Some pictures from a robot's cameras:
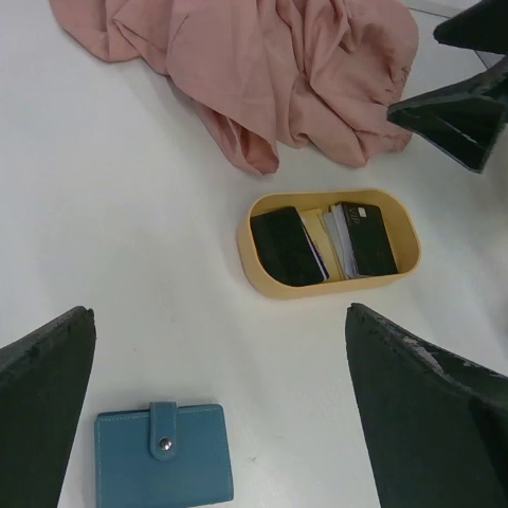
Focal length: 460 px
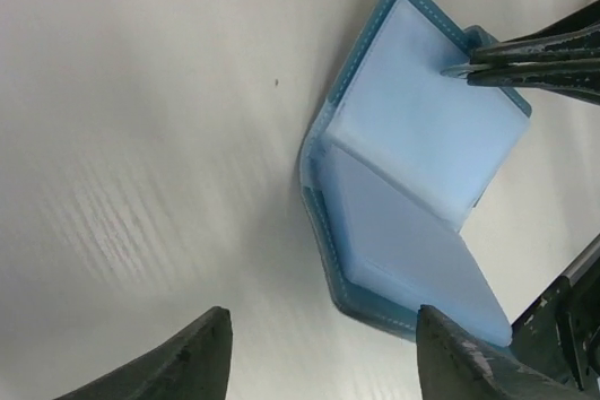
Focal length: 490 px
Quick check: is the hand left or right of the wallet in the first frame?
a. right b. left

a

